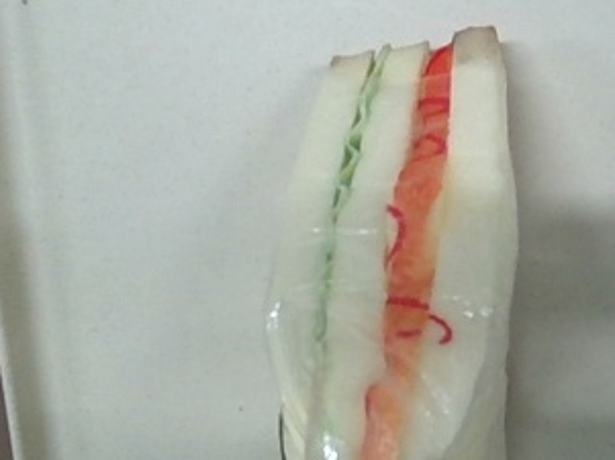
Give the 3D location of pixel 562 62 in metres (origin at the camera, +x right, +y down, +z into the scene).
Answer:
(0.069, -0.045, 0.207)

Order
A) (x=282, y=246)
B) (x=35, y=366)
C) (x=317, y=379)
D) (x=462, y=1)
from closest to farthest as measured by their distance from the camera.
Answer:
(x=317, y=379), (x=282, y=246), (x=462, y=1), (x=35, y=366)

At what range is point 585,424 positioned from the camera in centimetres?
22.2

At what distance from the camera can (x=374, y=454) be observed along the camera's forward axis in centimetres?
13.5

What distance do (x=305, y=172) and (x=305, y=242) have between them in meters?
0.02

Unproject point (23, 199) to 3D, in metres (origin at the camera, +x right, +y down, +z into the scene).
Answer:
(-0.085, -0.009, 0.258)

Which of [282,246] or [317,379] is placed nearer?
[317,379]

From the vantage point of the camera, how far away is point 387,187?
6.71 inches

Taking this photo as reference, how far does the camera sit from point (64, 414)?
0.27m

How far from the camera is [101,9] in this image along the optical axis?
24.0 cm

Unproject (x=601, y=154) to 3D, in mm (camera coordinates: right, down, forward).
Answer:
(80, -21, 208)

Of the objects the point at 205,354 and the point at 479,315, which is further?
the point at 205,354

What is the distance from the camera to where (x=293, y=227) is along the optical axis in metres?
0.17

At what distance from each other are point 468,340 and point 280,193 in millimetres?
102

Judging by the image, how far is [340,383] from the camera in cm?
14.3

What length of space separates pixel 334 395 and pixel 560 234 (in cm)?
10.3

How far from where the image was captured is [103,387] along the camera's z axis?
0.26 meters

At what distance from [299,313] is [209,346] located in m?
0.10

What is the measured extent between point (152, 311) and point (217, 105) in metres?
0.07

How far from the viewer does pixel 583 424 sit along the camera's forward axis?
0.730 feet

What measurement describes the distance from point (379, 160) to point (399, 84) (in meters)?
0.03

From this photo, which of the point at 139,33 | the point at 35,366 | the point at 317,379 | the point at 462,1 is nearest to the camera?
the point at 317,379

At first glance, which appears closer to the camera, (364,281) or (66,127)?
(364,281)
